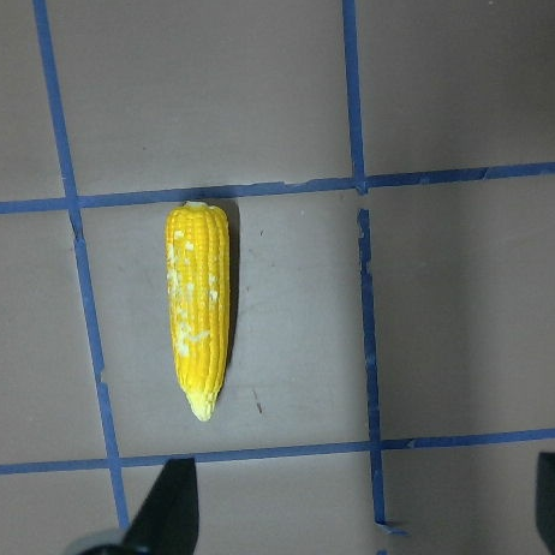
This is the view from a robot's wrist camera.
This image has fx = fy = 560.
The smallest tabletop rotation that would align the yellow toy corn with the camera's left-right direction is 90°.
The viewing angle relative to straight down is 14°.
